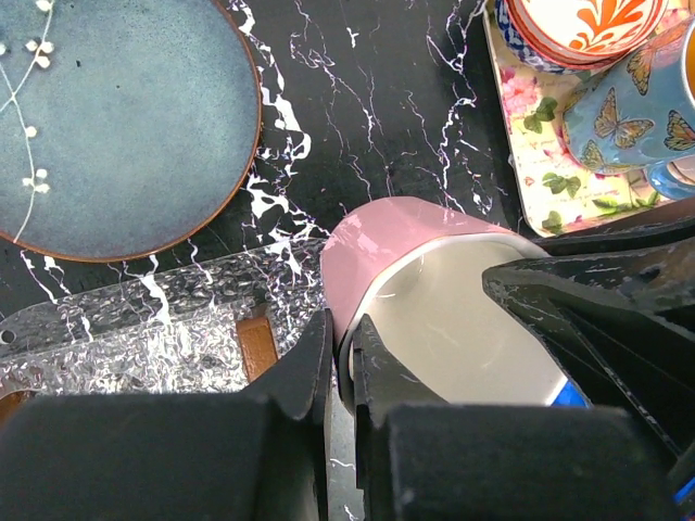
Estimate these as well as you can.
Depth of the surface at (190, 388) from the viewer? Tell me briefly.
24.3 cm, roughly.
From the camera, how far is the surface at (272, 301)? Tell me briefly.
Estimated at 32.1 cm.
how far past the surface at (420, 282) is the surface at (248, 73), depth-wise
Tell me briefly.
Around 8.2 cm deeper.
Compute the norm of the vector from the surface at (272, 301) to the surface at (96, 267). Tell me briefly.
Close to 12.7 cm.
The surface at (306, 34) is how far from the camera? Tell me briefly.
Approximately 32.8 cm.
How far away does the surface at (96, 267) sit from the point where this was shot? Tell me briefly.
Approximately 30.1 cm.
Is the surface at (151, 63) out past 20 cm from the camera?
yes
